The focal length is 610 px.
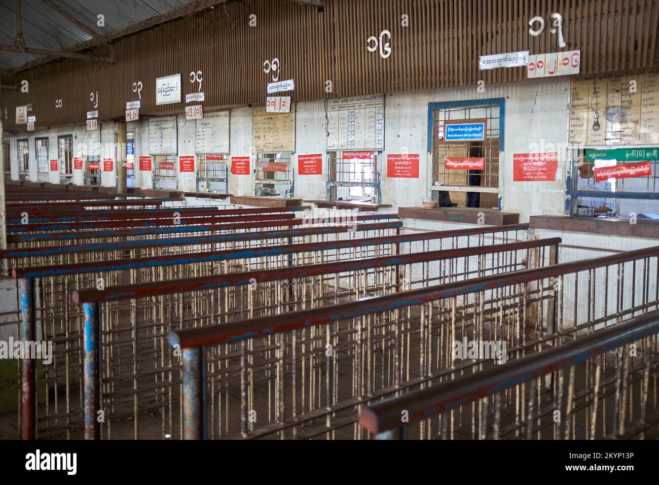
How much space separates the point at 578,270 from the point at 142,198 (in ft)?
32.4

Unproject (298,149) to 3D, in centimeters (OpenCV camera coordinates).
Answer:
(-52, -154, 1012)

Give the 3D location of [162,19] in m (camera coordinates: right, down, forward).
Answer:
(-3.25, -4.34, 11.89)

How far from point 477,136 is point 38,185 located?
15134 mm

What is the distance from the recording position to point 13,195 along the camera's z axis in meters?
10.1

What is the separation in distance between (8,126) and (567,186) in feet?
60.3

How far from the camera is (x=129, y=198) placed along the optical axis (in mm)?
10867

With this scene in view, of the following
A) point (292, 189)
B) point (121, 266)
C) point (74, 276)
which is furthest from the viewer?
point (292, 189)

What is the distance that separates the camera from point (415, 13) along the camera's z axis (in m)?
7.76

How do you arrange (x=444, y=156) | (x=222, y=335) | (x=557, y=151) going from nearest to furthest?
(x=222, y=335) < (x=557, y=151) < (x=444, y=156)

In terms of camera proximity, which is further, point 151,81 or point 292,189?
point 151,81

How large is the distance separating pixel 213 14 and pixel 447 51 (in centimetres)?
537

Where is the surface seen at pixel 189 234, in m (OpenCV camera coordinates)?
(-1.77, -0.10, 7.70)

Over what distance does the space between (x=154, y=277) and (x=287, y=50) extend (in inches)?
225

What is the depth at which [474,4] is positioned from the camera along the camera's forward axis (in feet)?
23.3

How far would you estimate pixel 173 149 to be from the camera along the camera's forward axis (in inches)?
527

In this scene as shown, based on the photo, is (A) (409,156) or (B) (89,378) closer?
(B) (89,378)

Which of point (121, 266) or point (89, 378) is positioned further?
point (121, 266)

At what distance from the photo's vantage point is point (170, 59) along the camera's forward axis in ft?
39.5

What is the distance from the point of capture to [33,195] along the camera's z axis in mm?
9906

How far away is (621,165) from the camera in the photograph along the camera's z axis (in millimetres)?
6285

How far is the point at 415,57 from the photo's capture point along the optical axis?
7793mm

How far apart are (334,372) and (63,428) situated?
1617 millimetres
